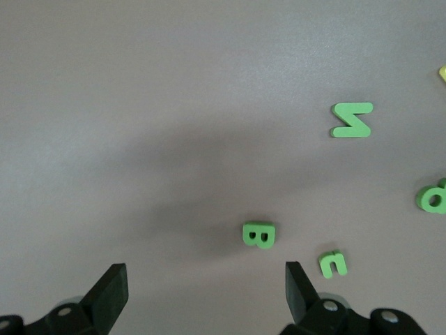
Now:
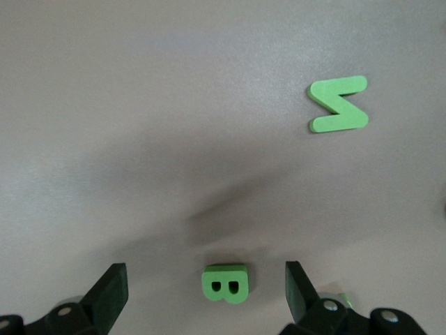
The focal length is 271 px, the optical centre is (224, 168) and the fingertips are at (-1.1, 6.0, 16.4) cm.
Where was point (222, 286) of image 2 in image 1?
[256, 236]
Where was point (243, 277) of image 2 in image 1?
[272, 230]
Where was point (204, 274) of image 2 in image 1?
[245, 226]
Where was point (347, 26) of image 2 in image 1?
[364, 68]
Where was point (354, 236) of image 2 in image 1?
[351, 211]
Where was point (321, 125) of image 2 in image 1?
[339, 133]
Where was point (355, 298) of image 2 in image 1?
[347, 253]
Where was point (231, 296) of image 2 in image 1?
[262, 243]
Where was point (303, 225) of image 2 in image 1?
[317, 199]
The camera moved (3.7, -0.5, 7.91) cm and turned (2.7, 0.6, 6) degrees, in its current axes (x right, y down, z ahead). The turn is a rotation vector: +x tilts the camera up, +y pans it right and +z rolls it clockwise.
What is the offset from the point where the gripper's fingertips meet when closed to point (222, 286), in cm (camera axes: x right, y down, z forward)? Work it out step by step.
In image 1: (256, 236)
Lens distortion: small
Without the rotation = (256, 236) rotated by (-2.7, -0.6, -6) degrees = (261, 246)
Shift in y = 246 - 286 = -40 px
Pixels from centre = 246 - 168 = 78 px
Depth = (focal length · move down - pixels from centre · move ahead) / shift = (271 · (-0.5) - 78 · 7.91) / (-40) = (-135.5 - 616.98) / (-40) = -752.48 / (-40) = 18.8 cm
Right of the camera = (x - centre x) · depth / focal length = (222 - 224) · 18.8 / 271 = -0.1 cm
Down from the camera = (y - centre y) · depth / focal length = (286 - 168) · 18.8 / 271 = 8.2 cm
Offset = (right, down, depth) - fingertips = (-0.1, 8.2, 18.8) - (-1.1, 6.0, 16.4) = (1.0, 2.2, 2.4) cm
Between the fingers? no
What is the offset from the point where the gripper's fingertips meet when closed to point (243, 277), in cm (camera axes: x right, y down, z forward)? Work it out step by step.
In image 1: (272, 230)
Lens distortion: small
Without the rotation = (272, 230) rotated by (-2.7, -0.6, -6) degrees = (277, 238)
Shift in y = 238 - 277 = -39 px
Pixels from centre = 238 - 168 = 70 px
Depth = (focal length · move down - pixels from centre · move ahead) / shift = (271 · (-0.5) - 70 · 7.91) / (-39) = (-135.5 - 553.7) / (-39) = -689.2 / (-39) = 17.7 cm
Right of the camera = (x - centre x) · depth / focal length = (243 - 224) · 17.7 / 271 = 1.2 cm
Down from the camera = (y - centre y) · depth / focal length = (277 - 168) · 17.7 / 271 = 7.1 cm
Offset = (right, down, depth) - fingertips = (1.2, 7.1, 17.7) - (-1.1, 6.0, 16.4) = (2.3, 1.1, 1.3) cm
Between the fingers? maybe
